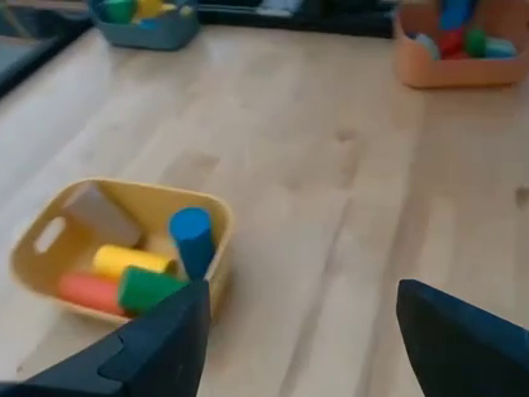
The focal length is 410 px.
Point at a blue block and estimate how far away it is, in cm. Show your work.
Position in the image: (190, 223)
Opposite edges: (176, 246), (213, 240)
Span in the image = √((213 − 176)² + (246 − 240)²) = 37 px
Real span ≈ 2.7 cm
Distance from the camera = focal length × real span / span in the image = 410 × 2.7 / 37 = 29.9 cm
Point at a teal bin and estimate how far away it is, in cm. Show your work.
Position in the image: (165, 32)
Opposite edges: (96, 25), (199, 25)
Span in the image = 199 − 96 = 103 px
Real span ≈ 14.7 cm
Distance from the camera = focal length × real span / span in the image = 410 × 14.7 / 103 = 58.5 cm
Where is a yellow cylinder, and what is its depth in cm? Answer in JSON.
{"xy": [114, 258], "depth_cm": 31.9}
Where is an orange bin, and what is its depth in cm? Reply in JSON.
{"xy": [510, 19], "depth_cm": 49.4}
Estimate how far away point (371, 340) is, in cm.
29.0
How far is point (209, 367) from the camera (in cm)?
28.9
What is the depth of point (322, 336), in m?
0.296
